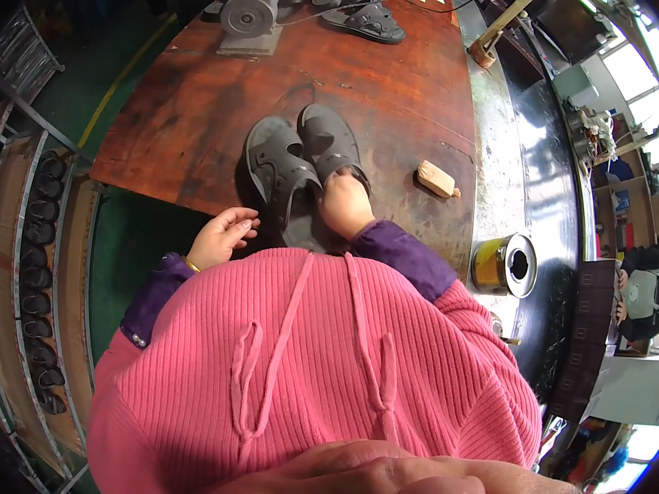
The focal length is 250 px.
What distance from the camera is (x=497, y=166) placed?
0.59m

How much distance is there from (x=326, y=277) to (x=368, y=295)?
0.05 meters

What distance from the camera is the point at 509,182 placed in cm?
59.6

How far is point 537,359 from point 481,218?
24.88 inches

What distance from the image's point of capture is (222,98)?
1.439ft

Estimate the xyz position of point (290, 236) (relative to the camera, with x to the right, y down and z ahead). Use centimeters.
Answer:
(-6.2, -1.8, 40.6)

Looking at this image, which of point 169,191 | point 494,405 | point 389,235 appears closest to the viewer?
point 494,405

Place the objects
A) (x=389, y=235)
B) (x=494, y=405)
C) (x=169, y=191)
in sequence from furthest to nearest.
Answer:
(x=169, y=191) > (x=389, y=235) > (x=494, y=405)

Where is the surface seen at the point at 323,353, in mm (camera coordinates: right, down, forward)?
(-4, 86, 192)

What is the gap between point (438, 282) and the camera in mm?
317

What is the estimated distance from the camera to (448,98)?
0.57 metres

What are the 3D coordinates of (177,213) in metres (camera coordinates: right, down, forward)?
(-0.638, -0.137, 0.919)

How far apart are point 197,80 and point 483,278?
2.574 ft

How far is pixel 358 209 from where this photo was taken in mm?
375

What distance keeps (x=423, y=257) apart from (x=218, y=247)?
0.29 meters

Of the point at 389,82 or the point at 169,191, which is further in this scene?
the point at 389,82

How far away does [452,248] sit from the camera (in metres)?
0.52

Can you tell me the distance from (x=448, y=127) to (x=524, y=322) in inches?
25.54

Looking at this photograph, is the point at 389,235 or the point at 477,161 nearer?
the point at 389,235

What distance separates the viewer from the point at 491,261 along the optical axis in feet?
1.51

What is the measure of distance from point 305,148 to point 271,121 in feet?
0.27

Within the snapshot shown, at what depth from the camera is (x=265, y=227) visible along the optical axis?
0.41 m

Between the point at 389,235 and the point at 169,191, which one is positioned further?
the point at 169,191
